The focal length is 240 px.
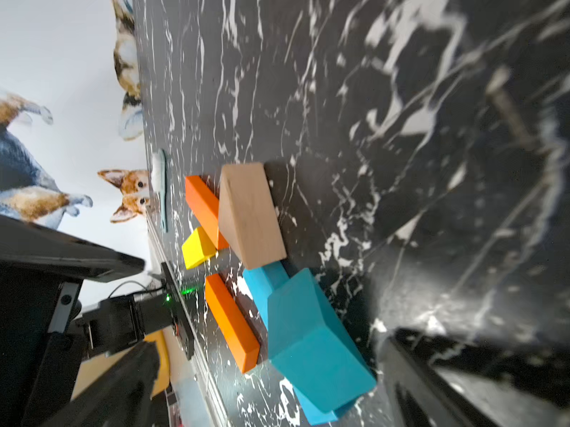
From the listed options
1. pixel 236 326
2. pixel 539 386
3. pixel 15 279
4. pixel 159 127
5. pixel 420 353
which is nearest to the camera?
pixel 539 386

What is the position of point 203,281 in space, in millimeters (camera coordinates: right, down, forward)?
(-105, 82, 299)

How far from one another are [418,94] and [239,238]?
3.82 inches

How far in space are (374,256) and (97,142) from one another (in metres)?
0.653

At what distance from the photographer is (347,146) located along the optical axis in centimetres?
10.2

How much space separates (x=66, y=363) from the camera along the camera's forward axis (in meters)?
0.122

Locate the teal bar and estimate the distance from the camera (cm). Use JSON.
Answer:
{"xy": [261, 287], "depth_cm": 14.7}

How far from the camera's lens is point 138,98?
53.2cm

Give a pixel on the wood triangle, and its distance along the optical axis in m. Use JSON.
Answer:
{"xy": [253, 217], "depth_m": 0.138}

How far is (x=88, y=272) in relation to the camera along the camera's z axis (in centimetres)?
12.1

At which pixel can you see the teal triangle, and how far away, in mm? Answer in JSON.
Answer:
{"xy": [316, 332], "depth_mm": 96}

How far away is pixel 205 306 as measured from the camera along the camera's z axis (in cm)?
30.9

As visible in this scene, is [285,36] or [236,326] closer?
[285,36]

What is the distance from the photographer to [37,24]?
40.0cm

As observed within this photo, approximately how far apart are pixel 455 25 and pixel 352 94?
0.034 meters

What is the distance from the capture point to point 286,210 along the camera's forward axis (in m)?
0.140

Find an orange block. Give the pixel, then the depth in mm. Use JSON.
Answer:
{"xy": [229, 325], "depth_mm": 204}

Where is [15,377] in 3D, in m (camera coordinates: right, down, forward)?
(-0.130, 0.074, 0.106)

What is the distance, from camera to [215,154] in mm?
212

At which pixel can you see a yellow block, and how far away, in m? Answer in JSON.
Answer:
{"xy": [197, 247], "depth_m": 0.248}

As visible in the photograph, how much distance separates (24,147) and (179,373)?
1.901 ft

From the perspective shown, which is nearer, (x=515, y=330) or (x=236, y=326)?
(x=515, y=330)
